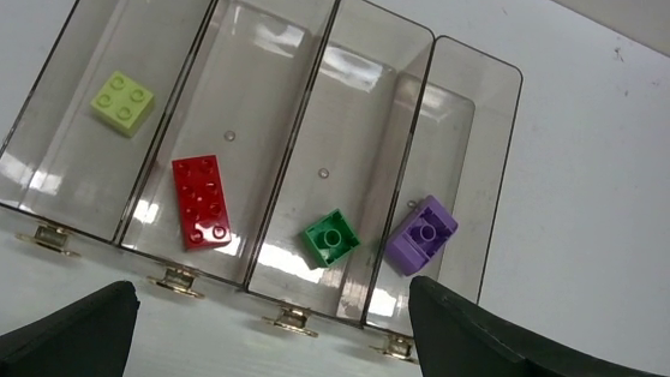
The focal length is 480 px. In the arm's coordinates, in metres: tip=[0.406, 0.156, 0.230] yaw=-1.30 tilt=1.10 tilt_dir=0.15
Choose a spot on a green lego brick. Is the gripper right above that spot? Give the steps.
Green lego brick: pixel (124, 103)
Where the gripper would land: (217, 314)
Gap right in the picture ≈ -0.071 m
Gap up in the picture ≈ 0.142 m
Picture right, in the arm's axes = (cos(yaw), sin(yaw)) = (cos(-1.30), sin(-1.30)) = (0.267, -0.964)
Picture up, in the arm's axes = (-sin(yaw), cos(yaw)) = (0.964, 0.267)
Move = gap right × picture right + gap up × picture up = -0.071 × (0.267, -0.964) + 0.142 × (0.964, 0.267) = (0.118, 0.106) m
Target = tip + move = (0.406, 0.156) + (0.118, 0.106) = (0.524, 0.262) m
Distance to move = √(0.118² + 0.106²) = 0.159 m
Lined up (within 0.02 m)? 0.159 ≥ 0.02, so no
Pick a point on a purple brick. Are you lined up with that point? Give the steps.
Purple brick: pixel (423, 233)
Where the gripper would land: (217, 314)
Gap right in the picture ≈ 0.161 m
Gap up in the picture ≈ 0.062 m
Picture right, in the arm's axes = (cos(yaw), sin(yaw)) = (cos(-1.30), sin(-1.30)) = (0.267, -0.964)
Picture up, in the arm's axes = (-sin(yaw), cos(yaw)) = (0.964, 0.267)
Move = gap right × picture right + gap up × picture up = 0.161 × (0.267, -0.964) + 0.062 × (0.964, 0.267) = (0.103, -0.139) m
Target = tip + move = (0.406, 0.156) + (0.103, -0.139) = (0.509, 0.017) m
Distance to move = √(0.103² + (-0.139)²) = 0.173 m
Lined up (within 0.02 m)? 0.173 ≥ 0.02, so no
